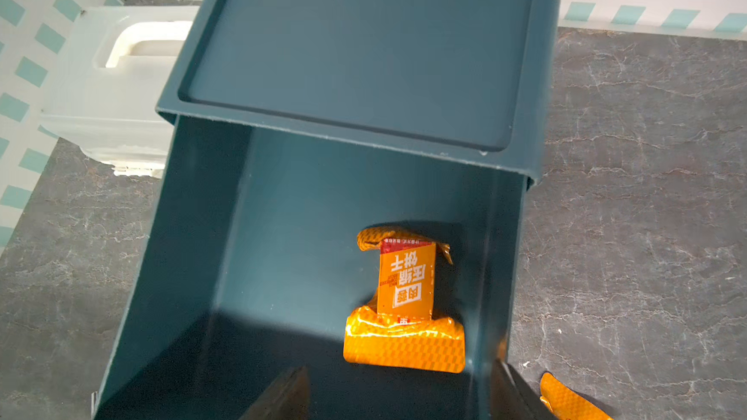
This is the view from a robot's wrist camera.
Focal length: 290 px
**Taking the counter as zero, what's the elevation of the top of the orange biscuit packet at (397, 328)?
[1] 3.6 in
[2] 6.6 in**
2

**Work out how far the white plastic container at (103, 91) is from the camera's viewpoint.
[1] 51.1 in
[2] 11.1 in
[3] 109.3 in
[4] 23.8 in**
2

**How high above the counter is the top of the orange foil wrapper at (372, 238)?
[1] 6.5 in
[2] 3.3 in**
1

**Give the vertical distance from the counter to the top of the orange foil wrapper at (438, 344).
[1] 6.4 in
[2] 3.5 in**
1

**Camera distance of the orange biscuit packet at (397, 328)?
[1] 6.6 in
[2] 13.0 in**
1

